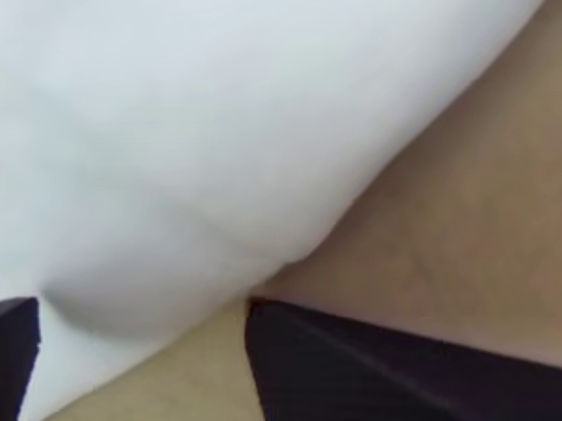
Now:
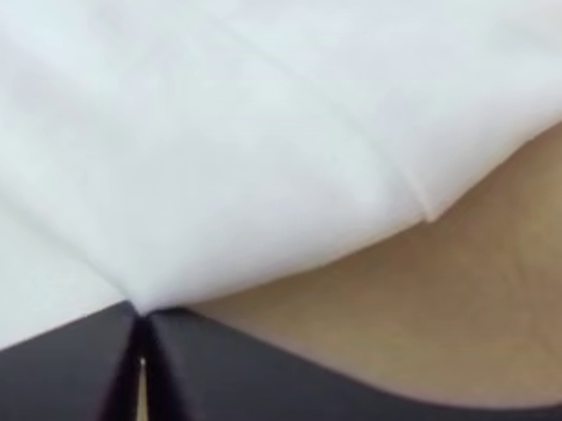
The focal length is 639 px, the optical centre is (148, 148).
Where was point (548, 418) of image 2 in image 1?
on the gripper
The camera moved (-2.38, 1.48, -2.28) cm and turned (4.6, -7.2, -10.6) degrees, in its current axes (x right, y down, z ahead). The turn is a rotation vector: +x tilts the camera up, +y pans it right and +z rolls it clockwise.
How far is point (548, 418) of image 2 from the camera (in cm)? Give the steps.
Match in image 1: it moves with the camera, so can't triangulate
Estimated depth ≈ 3.8 cm
